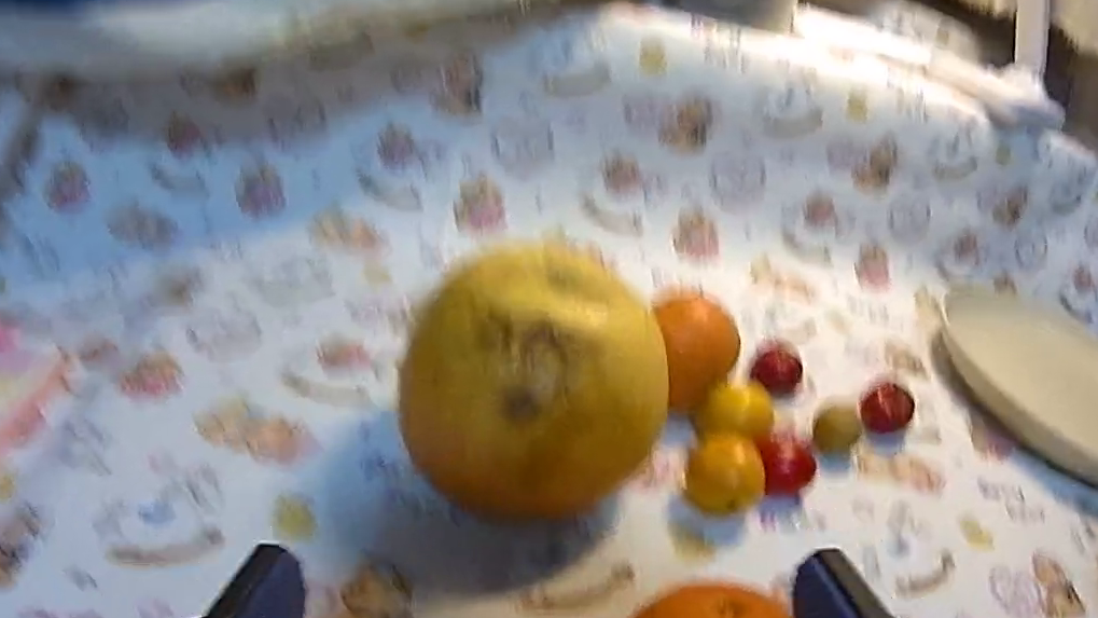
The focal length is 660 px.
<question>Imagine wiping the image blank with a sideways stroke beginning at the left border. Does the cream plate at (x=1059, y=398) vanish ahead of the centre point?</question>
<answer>no</answer>
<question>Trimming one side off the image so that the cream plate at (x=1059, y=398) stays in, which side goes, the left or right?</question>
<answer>left</answer>
